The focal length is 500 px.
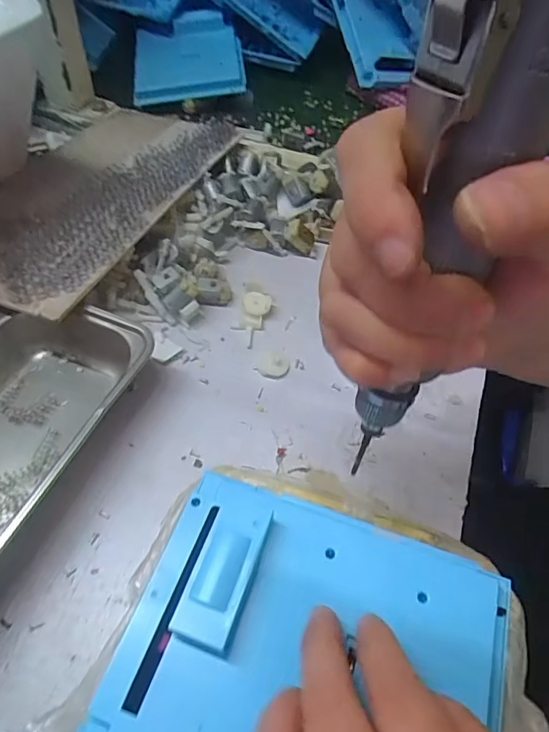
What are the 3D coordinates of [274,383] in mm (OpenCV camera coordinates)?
(0, 13, 360)

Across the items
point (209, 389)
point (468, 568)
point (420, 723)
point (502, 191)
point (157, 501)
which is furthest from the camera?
point (209, 389)

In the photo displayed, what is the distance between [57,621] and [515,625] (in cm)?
23.4

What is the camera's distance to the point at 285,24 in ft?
2.049

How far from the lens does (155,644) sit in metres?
0.210

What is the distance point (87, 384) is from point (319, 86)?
20.14 inches

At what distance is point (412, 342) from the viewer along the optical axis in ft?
0.516

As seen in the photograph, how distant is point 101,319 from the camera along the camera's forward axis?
340mm

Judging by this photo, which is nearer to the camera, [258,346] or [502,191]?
[502,191]

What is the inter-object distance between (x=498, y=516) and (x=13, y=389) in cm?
36.2

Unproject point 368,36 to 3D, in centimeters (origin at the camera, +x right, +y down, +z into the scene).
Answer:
(10.8, -37.9, 57.1)

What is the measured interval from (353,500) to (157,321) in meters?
0.210

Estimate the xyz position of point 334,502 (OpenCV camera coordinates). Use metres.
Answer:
(0.032, 0.074, 0.268)

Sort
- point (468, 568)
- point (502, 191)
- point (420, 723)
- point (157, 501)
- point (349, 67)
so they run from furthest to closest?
point (349, 67), point (157, 501), point (468, 568), point (420, 723), point (502, 191)

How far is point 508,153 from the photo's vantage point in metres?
0.128

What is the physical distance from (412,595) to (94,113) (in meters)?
0.557

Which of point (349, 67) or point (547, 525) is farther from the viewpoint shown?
point (349, 67)

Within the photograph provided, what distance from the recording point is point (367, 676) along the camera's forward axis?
6.72 inches

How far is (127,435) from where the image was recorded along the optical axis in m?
0.330

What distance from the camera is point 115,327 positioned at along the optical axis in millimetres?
338

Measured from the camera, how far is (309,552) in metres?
0.233

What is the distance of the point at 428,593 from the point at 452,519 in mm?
89

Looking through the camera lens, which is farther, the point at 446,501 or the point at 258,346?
the point at 258,346
